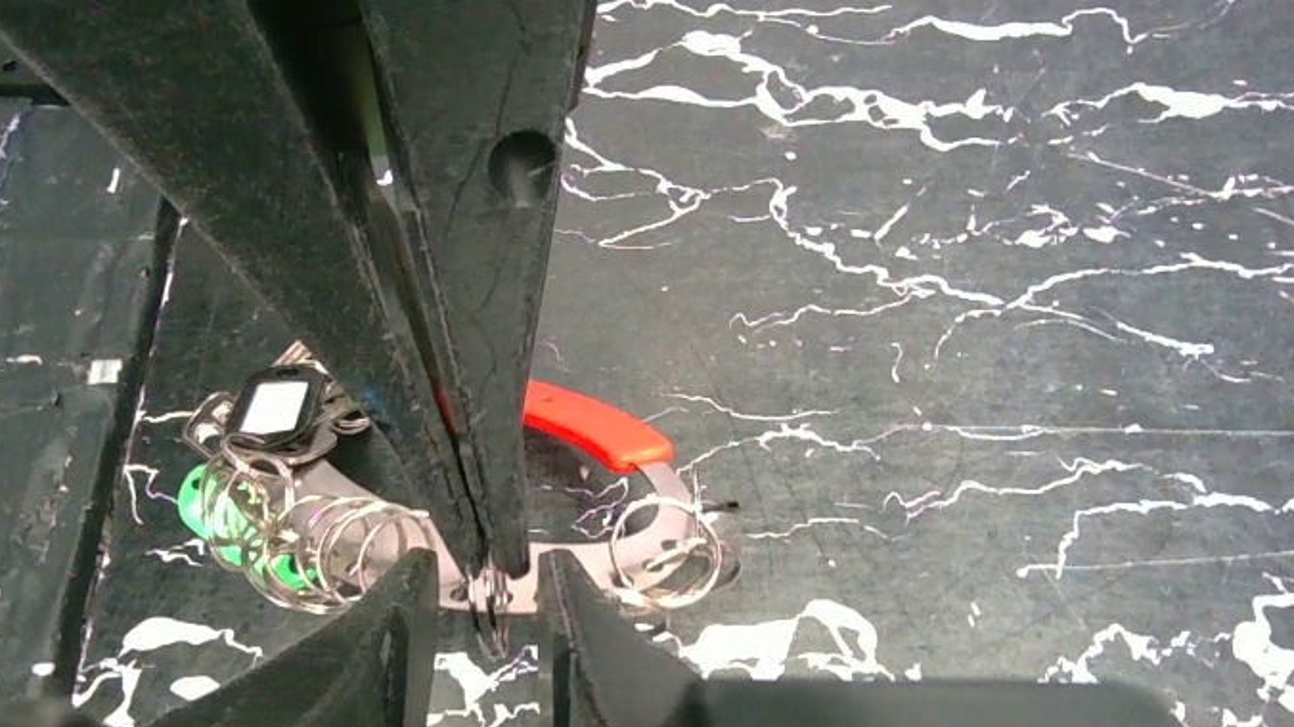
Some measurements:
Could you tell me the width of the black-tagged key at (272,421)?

1.0 inches.

